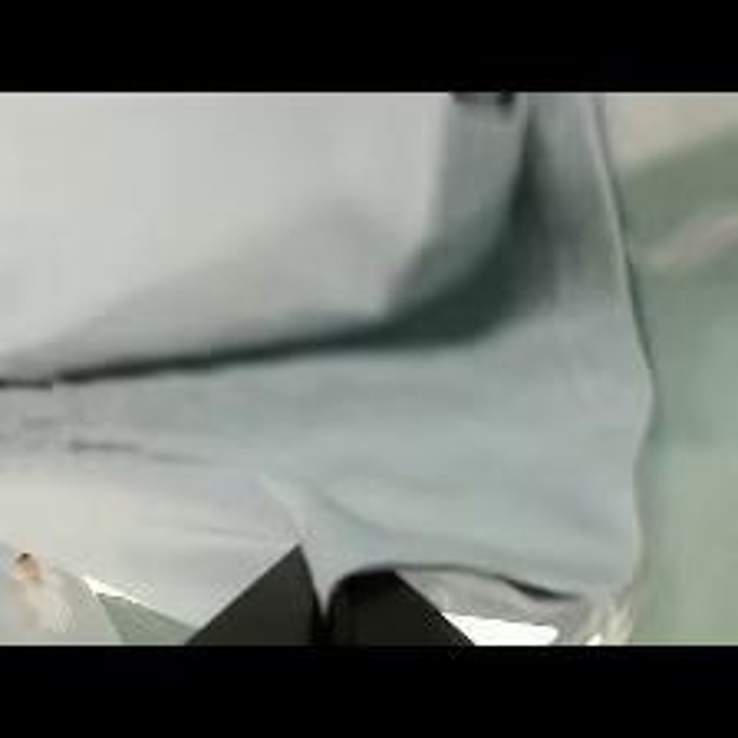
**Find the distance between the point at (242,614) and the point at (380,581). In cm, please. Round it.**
about 3 cm

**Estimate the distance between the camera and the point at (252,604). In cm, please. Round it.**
about 15 cm

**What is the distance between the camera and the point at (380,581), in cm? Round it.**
about 16 cm

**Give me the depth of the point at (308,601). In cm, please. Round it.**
about 15 cm

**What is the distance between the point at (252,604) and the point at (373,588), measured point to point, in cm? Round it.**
about 3 cm

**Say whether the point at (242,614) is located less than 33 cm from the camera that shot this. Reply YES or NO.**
YES

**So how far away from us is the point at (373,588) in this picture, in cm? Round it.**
about 16 cm

